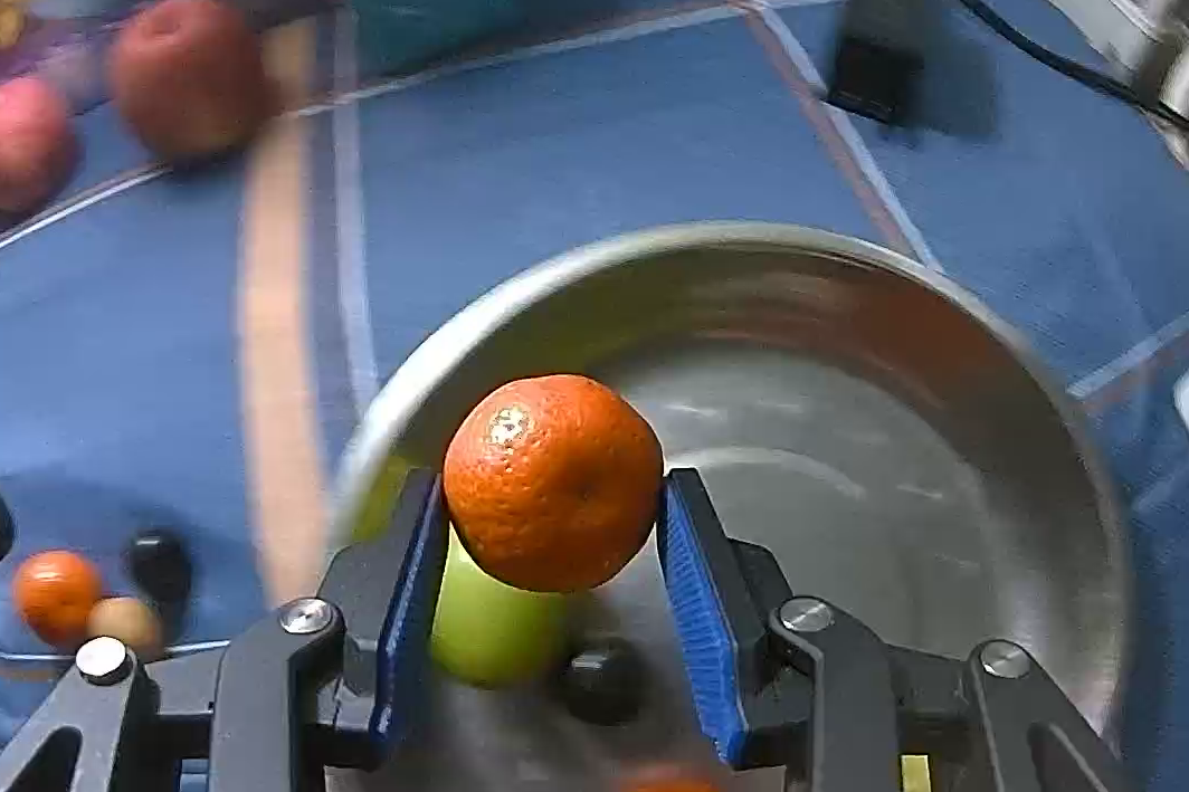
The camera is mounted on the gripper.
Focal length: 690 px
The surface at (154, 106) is 4.1 cm above the table.
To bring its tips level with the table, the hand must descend 7.2 cm.
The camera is 20.3 cm above the table.
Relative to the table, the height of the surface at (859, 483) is 0.0 cm.
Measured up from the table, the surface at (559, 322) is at 2.2 cm.
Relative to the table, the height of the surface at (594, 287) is 2.6 cm.
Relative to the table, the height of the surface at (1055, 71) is 0.0 cm.
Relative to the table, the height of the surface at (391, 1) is 3.8 cm.
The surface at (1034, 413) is 2.5 cm above the table.
